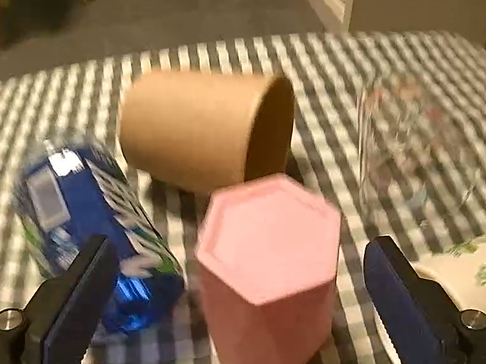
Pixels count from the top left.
- Does the brown paper cup at (199,131) measure less than 4 cm from side to side?
[a] No [b] Yes
- [a]
- What does the brown paper cup at (199,131) measure lengthwise?
[a] 11.5 cm [b] 6.8 cm [c] 32.8 cm [d] 19.5 cm
- [a]
- Need depth of the brown paper cup at (199,131) from the camera.
[a] 14.3 cm [b] 20.8 cm
- [b]
